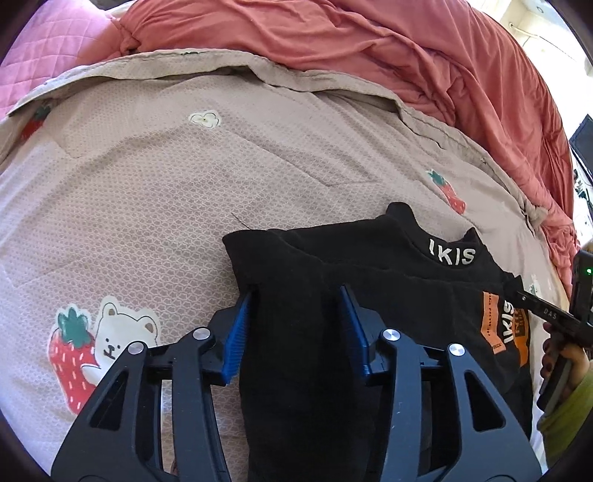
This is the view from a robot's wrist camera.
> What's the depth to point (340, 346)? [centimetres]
About 10.6 cm.
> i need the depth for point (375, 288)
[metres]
It's about 0.132 m away.
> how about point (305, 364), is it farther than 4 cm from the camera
yes
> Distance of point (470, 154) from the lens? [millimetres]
It's roughly 339 mm from the lens.
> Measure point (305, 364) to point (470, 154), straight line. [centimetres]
roughly 47.9 cm
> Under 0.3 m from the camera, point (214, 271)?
yes
